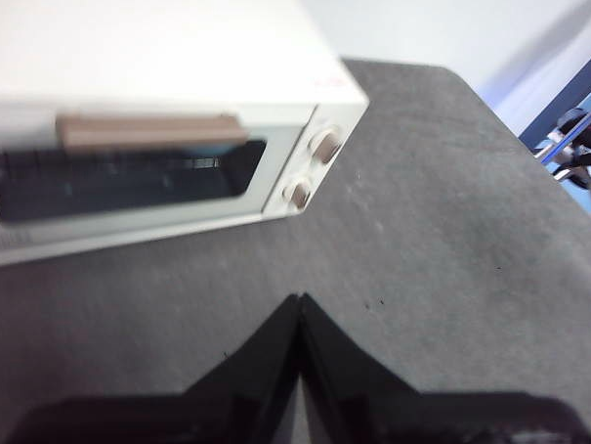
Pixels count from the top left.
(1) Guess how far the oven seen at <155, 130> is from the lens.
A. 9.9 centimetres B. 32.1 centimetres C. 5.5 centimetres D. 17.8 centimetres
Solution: B
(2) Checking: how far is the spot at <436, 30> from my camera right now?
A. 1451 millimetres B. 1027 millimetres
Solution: B
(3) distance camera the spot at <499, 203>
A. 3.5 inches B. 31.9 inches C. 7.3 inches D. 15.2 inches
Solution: B
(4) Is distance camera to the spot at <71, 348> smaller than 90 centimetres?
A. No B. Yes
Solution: B
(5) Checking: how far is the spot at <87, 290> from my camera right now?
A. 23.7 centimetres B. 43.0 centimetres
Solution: B
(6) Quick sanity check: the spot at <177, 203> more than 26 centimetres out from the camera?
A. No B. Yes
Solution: B
